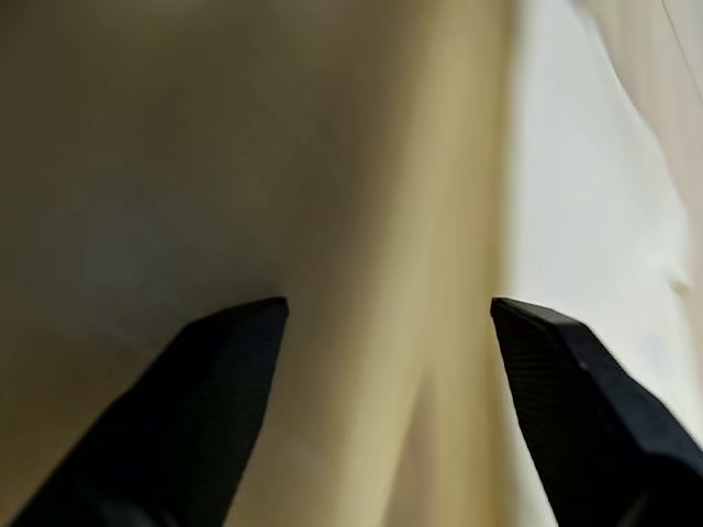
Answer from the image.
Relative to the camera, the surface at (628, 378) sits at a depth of 59 millimetres.
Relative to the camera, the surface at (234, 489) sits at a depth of 70 millimetres.
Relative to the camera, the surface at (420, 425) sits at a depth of 124 millimetres.
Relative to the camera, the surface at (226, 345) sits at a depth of 66 millimetres.
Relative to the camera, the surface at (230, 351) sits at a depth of 67 millimetres.
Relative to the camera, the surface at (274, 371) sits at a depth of 89 millimetres.
